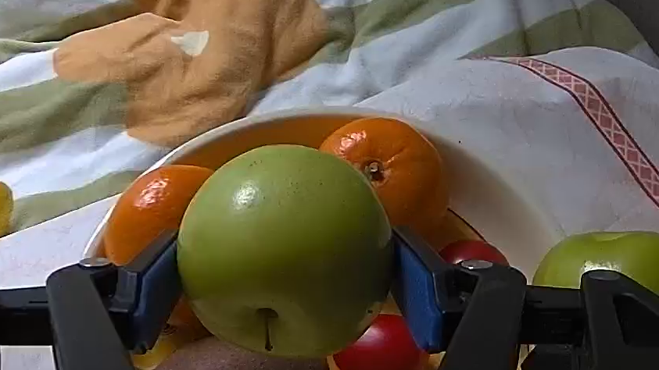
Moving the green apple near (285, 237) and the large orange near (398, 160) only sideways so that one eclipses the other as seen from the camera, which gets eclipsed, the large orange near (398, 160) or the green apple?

The large orange

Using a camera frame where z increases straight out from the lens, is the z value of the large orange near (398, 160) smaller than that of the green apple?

No

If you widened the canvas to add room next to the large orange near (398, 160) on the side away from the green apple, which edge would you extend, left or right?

Right

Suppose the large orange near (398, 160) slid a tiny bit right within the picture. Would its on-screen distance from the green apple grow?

Yes

